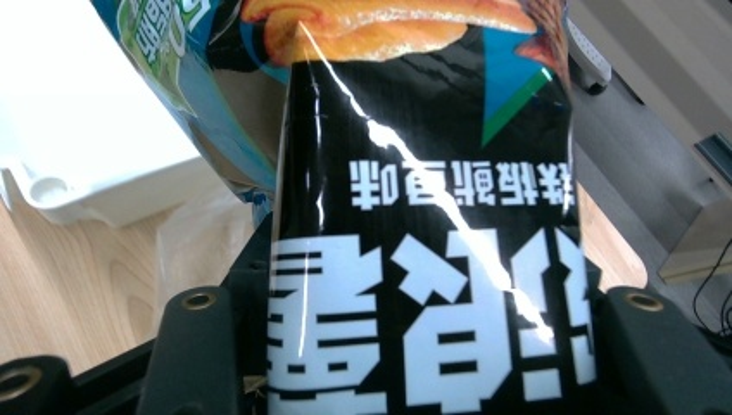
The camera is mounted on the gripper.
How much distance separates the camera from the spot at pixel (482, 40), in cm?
6.9
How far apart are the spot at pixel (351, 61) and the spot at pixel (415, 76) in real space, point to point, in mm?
12
